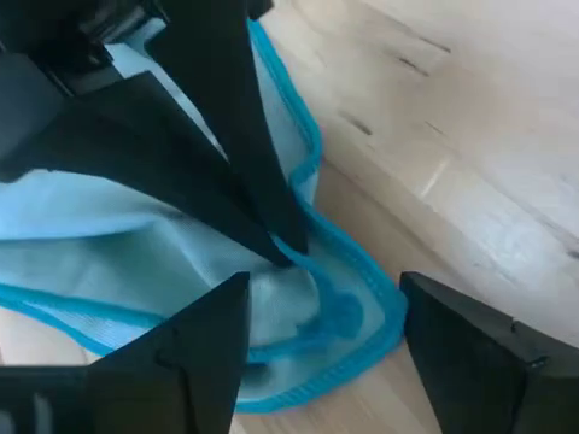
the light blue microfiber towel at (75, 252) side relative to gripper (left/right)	left
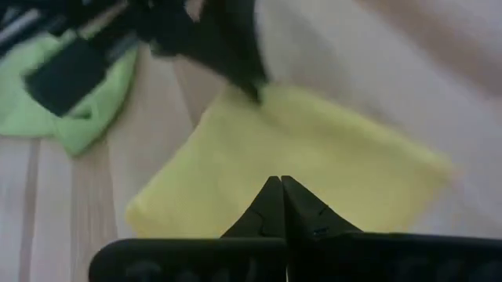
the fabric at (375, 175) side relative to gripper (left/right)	right
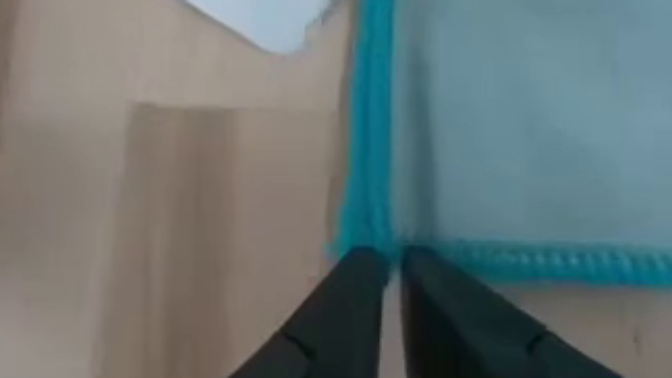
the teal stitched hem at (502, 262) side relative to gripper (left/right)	right
